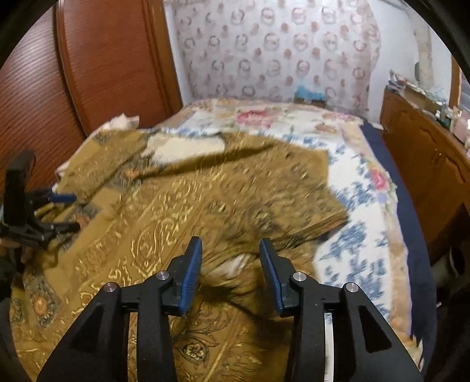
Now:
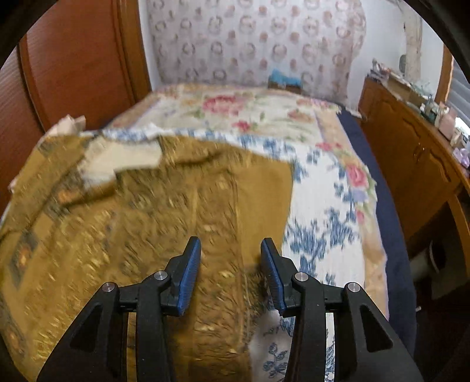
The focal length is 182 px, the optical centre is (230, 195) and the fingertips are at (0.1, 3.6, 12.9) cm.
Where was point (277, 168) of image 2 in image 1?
[315, 155]
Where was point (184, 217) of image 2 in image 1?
[247, 189]
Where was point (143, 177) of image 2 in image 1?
[210, 159]
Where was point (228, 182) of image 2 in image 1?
[281, 165]
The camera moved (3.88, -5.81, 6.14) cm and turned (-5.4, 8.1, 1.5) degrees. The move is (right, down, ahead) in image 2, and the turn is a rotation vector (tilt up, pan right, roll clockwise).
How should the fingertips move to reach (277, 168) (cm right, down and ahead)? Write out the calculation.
Same point in image 1: (315, 155)
Lens distortion: too large to triangulate
Depth ≈ 19.5 cm
Right of the camera ≈ 5.3 cm
Down from the camera ≈ -3.0 cm
Offset = (right, down, depth) − fingertips = (5.3, -3.0, 19.5) − (0.1, 3.6, 12.9) = (5.2, -6.6, 6.6) cm
Between the fingers? no
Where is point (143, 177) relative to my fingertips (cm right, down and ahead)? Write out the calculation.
Same point in image 1: (210, 159)
Lens distortion: too large to triangulate
Depth ≈ 18.9 cm
Right of the camera ≈ -9.8 cm
Down from the camera ≈ -2.0 cm
Offset = (right, down, depth) − fingertips = (-9.8, -2.0, 18.9) − (0.1, 3.6, 12.9) = (-9.9, -5.6, 6.0) cm
Between the fingers? no
